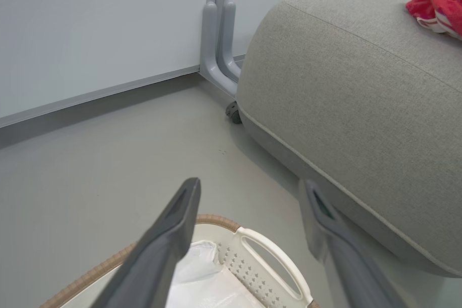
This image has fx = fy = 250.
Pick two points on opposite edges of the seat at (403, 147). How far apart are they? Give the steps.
Physical size ≈ 33.3 cm
Opposite edges: (372, 235), (443, 36)
Size in pixels = sqrt((443 - 372)^2 + (235 - 36)^2) = 211 px
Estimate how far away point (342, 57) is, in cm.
35.2
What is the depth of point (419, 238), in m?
0.38
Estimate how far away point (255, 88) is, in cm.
47.2
